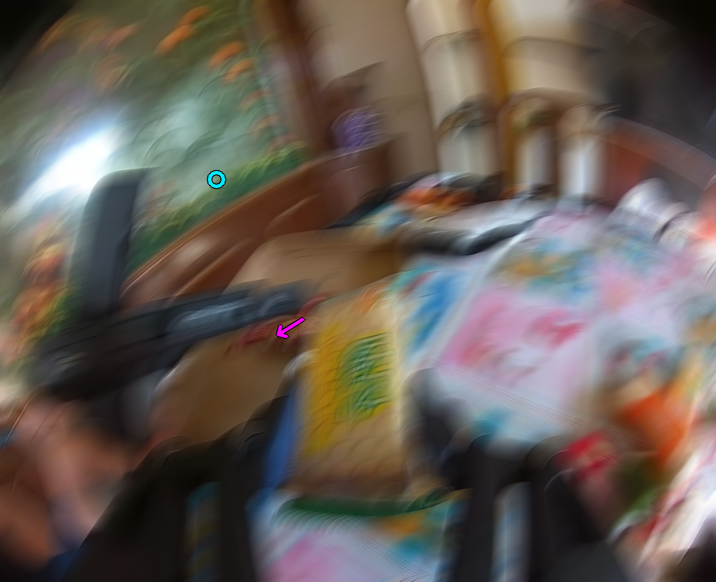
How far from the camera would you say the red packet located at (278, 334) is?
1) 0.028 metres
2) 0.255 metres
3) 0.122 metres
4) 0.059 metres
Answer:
2)
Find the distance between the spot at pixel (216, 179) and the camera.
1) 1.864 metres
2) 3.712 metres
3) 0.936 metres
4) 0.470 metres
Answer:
3)
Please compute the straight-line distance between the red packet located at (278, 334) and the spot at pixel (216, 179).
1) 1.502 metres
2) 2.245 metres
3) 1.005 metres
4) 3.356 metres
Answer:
3)
